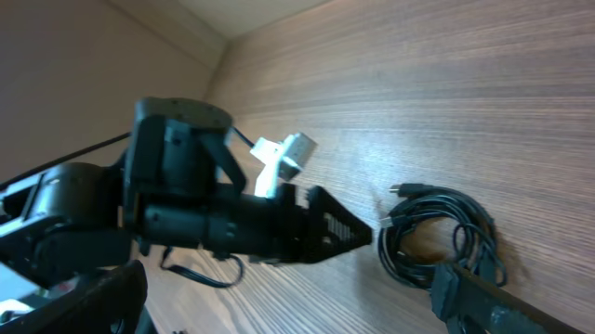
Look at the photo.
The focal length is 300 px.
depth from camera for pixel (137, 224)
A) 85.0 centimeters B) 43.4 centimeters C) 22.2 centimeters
C) 22.2 centimeters
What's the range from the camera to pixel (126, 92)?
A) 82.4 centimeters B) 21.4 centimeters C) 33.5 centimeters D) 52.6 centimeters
A) 82.4 centimeters
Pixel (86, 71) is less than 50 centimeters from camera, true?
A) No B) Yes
A) No
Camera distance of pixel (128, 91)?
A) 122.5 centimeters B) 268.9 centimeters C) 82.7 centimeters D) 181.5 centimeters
C) 82.7 centimeters
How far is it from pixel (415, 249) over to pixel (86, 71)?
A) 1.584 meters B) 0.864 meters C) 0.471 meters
B) 0.864 meters
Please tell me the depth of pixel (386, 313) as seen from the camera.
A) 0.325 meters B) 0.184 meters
A) 0.325 meters
